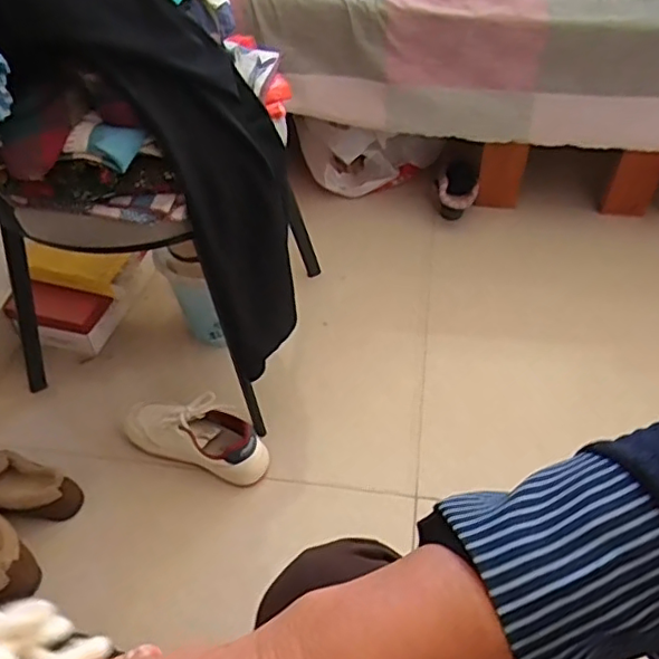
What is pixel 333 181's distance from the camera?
4.969 feet

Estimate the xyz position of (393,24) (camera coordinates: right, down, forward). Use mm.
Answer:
(125, -596, 1262)

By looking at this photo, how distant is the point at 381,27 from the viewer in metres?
1.242

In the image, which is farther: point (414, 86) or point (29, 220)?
point (414, 86)

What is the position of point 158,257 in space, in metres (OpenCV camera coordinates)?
(-0.303, -0.127, 1.144)

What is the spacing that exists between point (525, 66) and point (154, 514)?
1.077 meters

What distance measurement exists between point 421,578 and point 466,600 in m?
0.017

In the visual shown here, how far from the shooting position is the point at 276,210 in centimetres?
91.3

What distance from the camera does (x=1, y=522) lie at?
36.70 inches

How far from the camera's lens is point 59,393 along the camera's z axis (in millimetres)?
1189

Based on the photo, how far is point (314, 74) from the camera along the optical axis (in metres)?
1.365

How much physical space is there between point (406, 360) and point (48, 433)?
2.211 ft

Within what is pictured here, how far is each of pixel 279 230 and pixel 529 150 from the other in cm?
76.9

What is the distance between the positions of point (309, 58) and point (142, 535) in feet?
3.188

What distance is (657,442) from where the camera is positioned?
258mm

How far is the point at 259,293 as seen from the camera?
901mm

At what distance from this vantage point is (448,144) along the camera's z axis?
1.512 metres

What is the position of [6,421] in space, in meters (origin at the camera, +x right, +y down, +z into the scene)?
(-0.570, 0.162, 1.140)

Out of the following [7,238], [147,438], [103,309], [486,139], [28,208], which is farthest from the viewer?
[486,139]

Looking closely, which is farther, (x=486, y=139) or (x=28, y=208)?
(x=486, y=139)

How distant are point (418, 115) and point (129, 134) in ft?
2.526

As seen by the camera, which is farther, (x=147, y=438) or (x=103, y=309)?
(x=103, y=309)

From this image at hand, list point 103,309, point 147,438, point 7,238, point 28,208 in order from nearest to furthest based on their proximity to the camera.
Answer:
1. point 28,208
2. point 7,238
3. point 147,438
4. point 103,309
